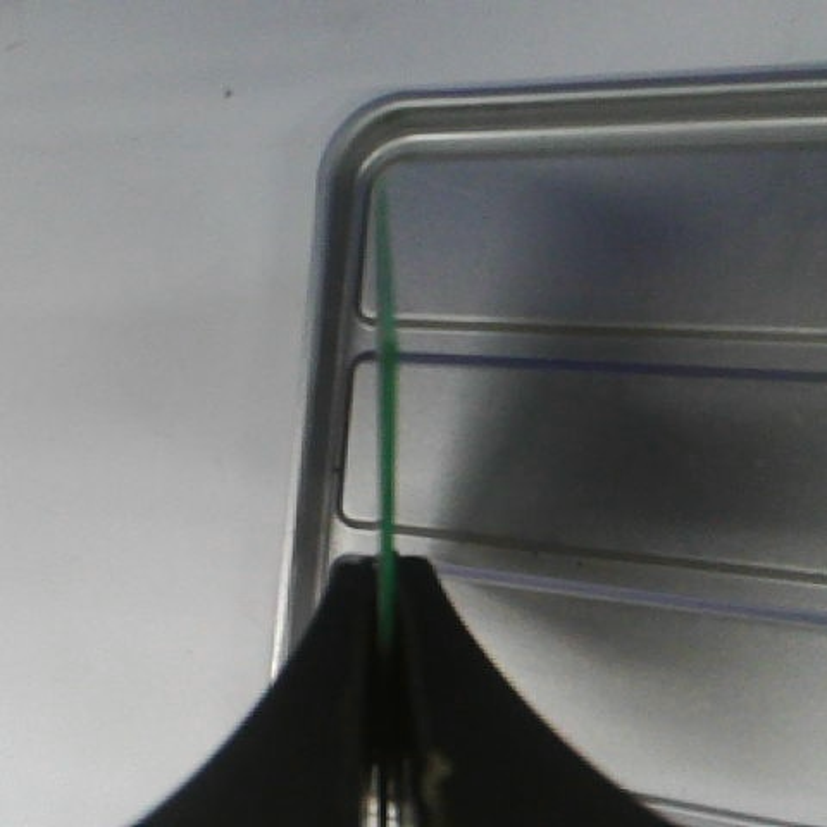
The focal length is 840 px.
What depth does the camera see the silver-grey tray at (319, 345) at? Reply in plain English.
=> From where the picture was taken, the silver-grey tray at (319, 345) is about 188 millimetres away.
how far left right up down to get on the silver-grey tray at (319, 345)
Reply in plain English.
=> The end effector points straight at the silver-grey tray at (319, 345) after shifting 13 millimetres left and 15 millimetres up.
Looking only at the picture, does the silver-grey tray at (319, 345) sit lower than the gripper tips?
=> No.
